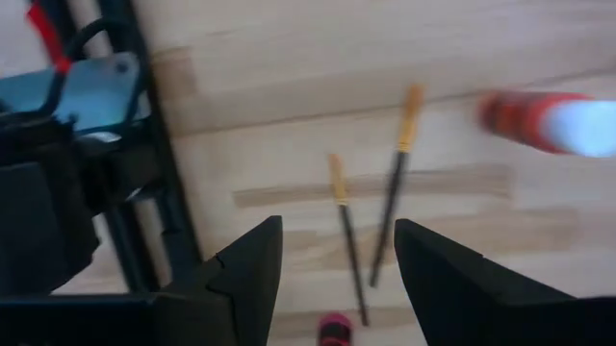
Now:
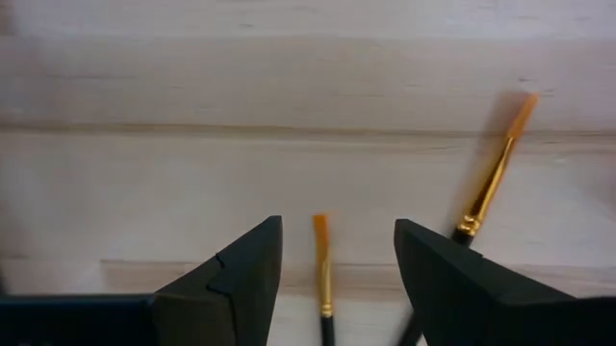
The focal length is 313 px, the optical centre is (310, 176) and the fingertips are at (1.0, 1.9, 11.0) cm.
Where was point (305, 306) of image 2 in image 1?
[329, 203]
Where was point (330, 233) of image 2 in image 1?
[340, 162]
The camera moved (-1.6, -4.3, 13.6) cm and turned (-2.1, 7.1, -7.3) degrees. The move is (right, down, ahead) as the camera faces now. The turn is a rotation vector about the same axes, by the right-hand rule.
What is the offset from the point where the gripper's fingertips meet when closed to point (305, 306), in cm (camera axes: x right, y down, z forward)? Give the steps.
In image 1: (329, 203)
Lens distortion: small
Corrected for the turn = (329, 203) rotated by (2.1, -7.1, 7.3) degrees = (287, 191)
Disparity in y = 191 − 306 = -115 px
Pixels from centre = 191 − 176 = 15 px
Depth = (focal length × move down − pixels from centre × move ahead) / disparity = (313 × (-4.3) − 15 × 13.6) / (-115) = (-1345.9 − 204) / (-115) = -1549.9 / (-115) = 13.5 cm
Right of the camera = (x − centre x) × depth / focal length = (305 − 310) × 13.5 / 313 = -0.2 cm
Down from the camera = (y − centre y) × depth / focal length = (306 − 176) × 13.5 / 313 = 5.6 cm
From the fingertips = (right, down, depth) − fingertips = (-0.2, 5.6, 13.5) − (1.0, 1.9, 11.0) = (-1.2, 3.7, 2.5) cm
Would the fingertips close on that exact spot? no
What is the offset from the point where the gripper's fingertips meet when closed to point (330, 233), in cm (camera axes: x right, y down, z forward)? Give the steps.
In image 1: (340, 162)
Lens distortion: small
Corrected for the turn = (340, 162) rotated by (2.1, -7.1, 7.3) degrees = (304, 152)
Disparity in y = 152 − 233 = -81 px
Pixels from centre = 152 − 176 = -24 px
Depth = (focal length × move down − pixels from centre × move ahead) / disparity = (313 × (-4.3) − (-24) × 13.6) / (-81) = (-1345.9 − (-326.4)) / (-81) = -1019.5 / (-81) = 12.6 cm
Right of the camera = (x − centre x) × depth / focal length = (330 − 310) × 12.6 / 313 = 0.8 cm
Down from the camera = (y − centre y) × depth / focal length = (233 − 176) × 12.6 / 313 = 2.3 cm
From the fingertips = (right, down, depth) − fingertips = (0.8, 2.3, 12.6) − (1.0, 1.9, 11.0) = (-0.2, 0.4, 1.6) cm
Would the fingertips close on that exact spot? maybe
